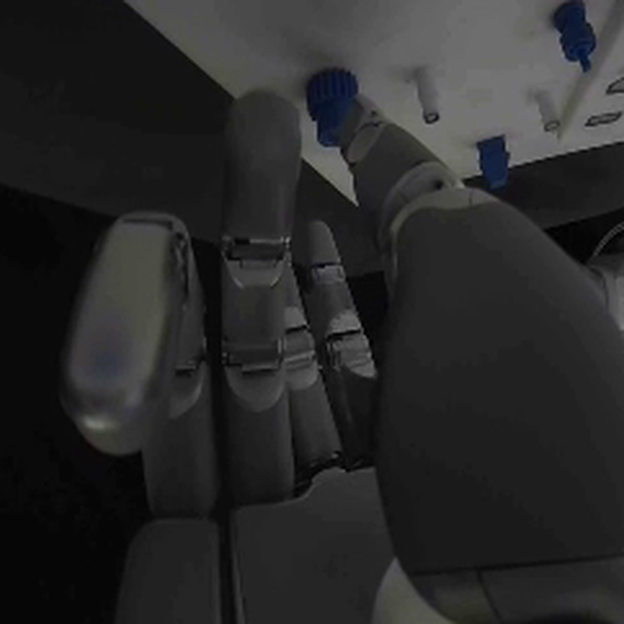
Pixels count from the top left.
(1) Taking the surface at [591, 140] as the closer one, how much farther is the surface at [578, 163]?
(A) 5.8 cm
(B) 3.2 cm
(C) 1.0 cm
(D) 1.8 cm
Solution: (A)
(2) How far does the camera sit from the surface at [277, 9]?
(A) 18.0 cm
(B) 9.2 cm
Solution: (B)
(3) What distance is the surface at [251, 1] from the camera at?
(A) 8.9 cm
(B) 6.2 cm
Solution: (A)
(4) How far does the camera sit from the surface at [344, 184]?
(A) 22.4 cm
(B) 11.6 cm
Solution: (A)
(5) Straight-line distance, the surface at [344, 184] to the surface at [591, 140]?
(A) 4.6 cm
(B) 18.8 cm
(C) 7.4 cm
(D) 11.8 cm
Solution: (B)
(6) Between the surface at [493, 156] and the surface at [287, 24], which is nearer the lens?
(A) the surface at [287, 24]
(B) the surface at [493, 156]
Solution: (A)
